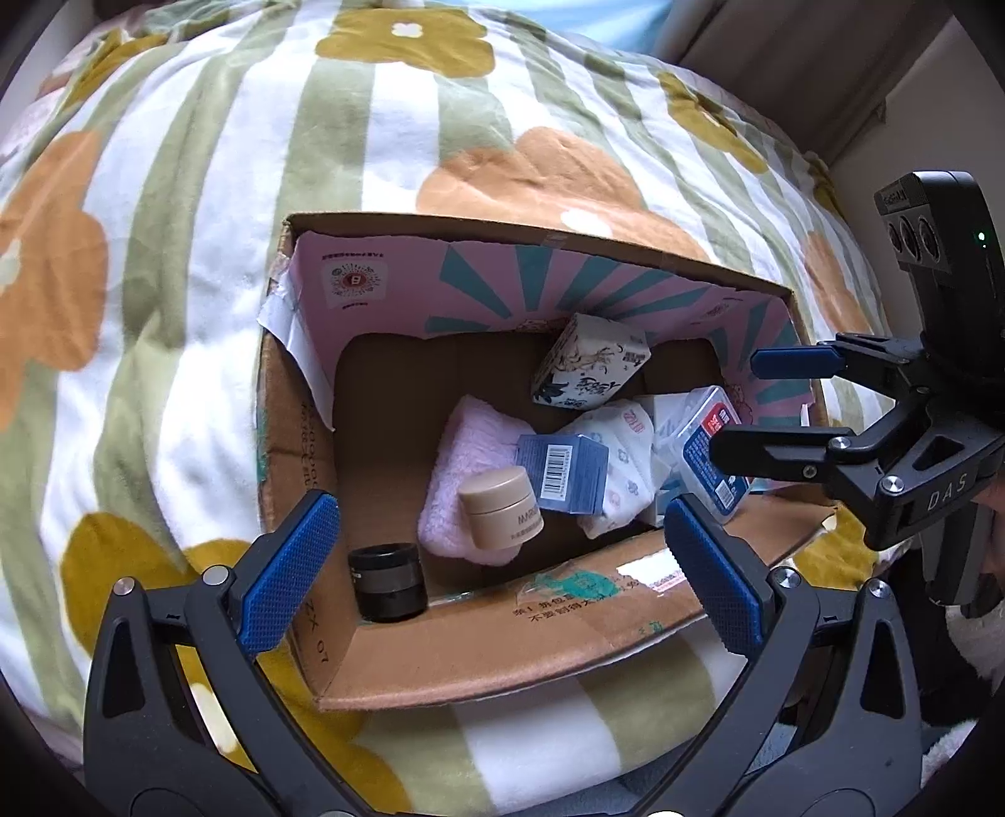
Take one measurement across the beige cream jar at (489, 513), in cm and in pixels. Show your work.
True span ≈ 3.2 cm
Edges: (463, 521), (536, 500)
Apparent span = √((536 - 463)² + (521 - 500)²) = 76 px
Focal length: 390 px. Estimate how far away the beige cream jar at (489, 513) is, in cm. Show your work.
Depth = focal length × true span / apparent span = 390 × 3.2 / 76 = 16.4 cm
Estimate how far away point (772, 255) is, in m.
0.394
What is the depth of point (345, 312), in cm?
17.6
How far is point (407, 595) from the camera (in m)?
0.161
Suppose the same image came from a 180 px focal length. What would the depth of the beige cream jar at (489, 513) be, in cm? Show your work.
Depth = focal length × true span / apparent span = 180 × 3.2 / 76 = 7.6 cm
